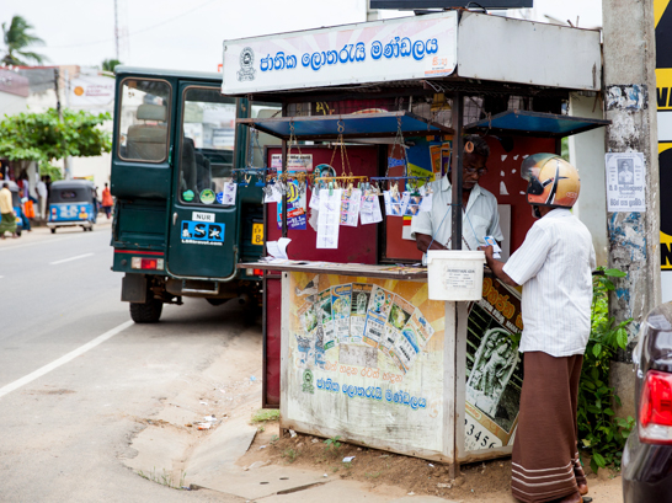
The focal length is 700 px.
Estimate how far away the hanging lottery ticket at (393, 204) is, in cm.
458.2
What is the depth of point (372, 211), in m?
4.727
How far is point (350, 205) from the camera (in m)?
4.750
